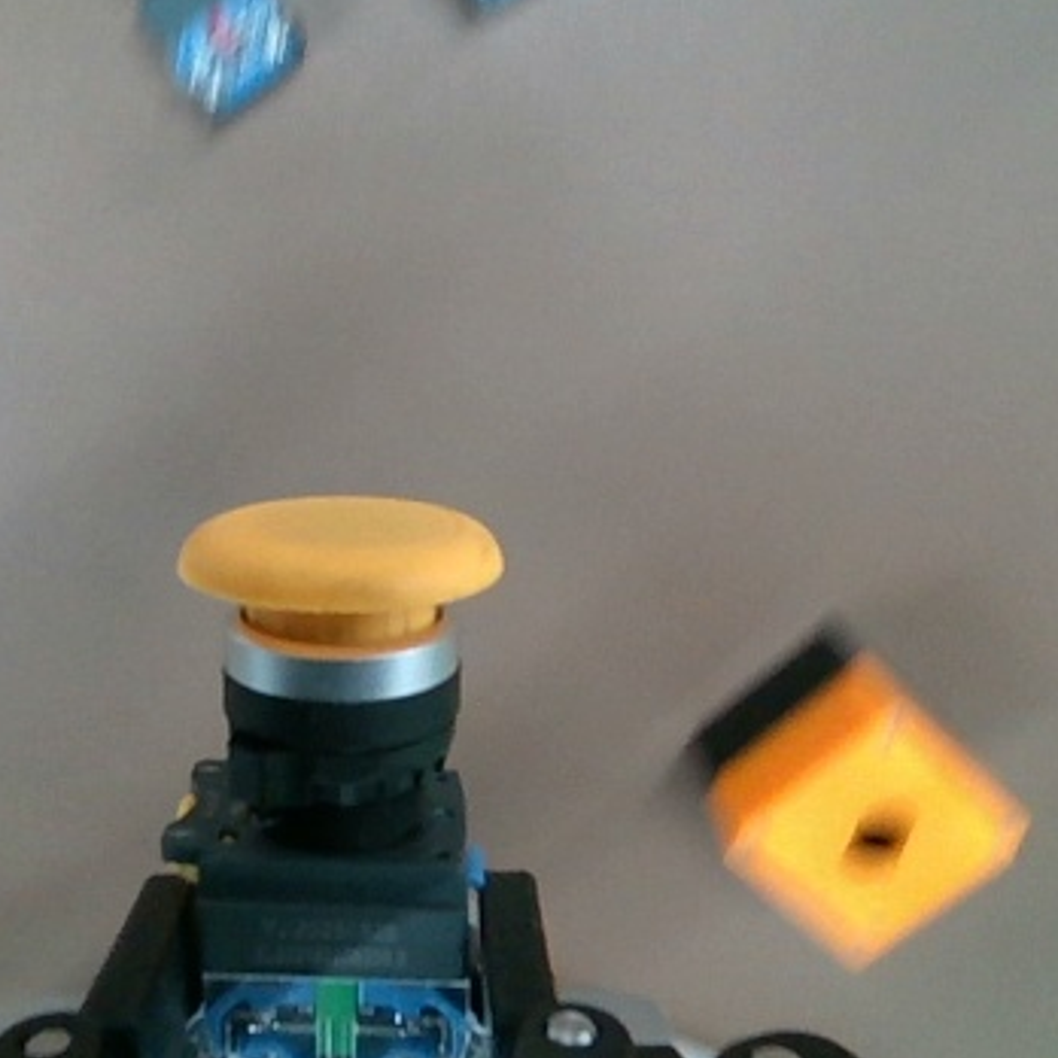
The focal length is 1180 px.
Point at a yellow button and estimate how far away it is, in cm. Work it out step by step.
Location: (323, 570)
Edge pixels: (180, 573), (500, 573)
Size in pixels = 500 - 180 = 320 px
Actual size: about 3.9 cm
Depth = focal length * actual size / size in pixels = 1180 * 3.9 / 320 = 14.4 cm
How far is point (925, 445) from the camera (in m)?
0.41
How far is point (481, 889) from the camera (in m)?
0.15
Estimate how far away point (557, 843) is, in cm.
48.0
